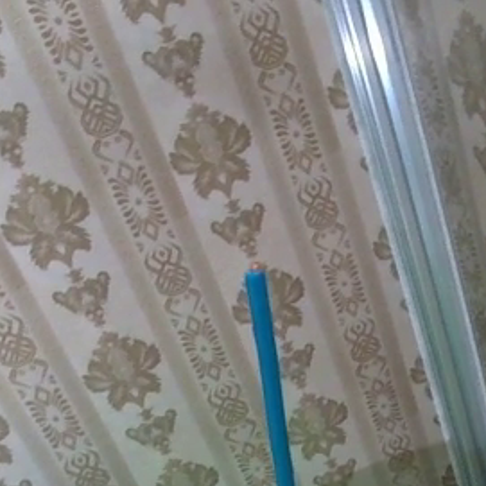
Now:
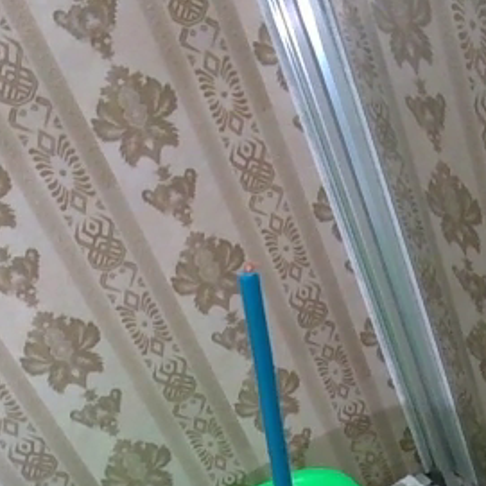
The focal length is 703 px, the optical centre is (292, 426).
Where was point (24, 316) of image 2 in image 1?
[90, 335]
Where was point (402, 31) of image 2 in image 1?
[475, 86]
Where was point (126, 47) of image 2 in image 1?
[207, 87]
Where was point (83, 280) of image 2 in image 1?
[149, 304]
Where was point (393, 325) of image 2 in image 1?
[443, 363]
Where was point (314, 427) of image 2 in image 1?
[359, 459]
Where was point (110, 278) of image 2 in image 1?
[174, 304]
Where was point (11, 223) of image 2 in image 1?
[86, 246]
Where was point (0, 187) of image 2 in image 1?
[79, 212]
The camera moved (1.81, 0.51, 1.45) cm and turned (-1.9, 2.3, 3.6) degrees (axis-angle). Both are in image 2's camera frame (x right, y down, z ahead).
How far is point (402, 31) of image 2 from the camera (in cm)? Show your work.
In image 1: (475, 86)
Lens distortion: small
Without the rotation = (475, 86) rotated by (1.9, -2.3, -3.6) degrees = (426, 50)
Disparity in x = 426 − 402 = 24 px
Pixels from centre = 426 − 292 = 134 px
Depth = (focal length × move right − pixels from centre × move ahead) / disparity = (703 × 1.81 − 134 × 1.45) / 24 = (1272.43 − 194.3) / 24 = 1078.13 / 24 = 44.9 cm
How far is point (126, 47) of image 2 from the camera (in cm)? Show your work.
In image 1: (207, 87)
Lens distortion: small
Without the rotation = (207, 87) rotated by (1.9, -2.3, -3.6) degrees = (154, 63)
Disparity in x = 154 − 126 = 28 px
Pixels from centre = 154 − 292 = -138 px
Depth = (focal length × move right − pixels from centre × move ahead) / disparity = (703 × 1.81 − (-138) × 1.45) / 28 = (1272.43 − (-200.1)) / 28 = 1472.53 / 28 = 52.6 cm
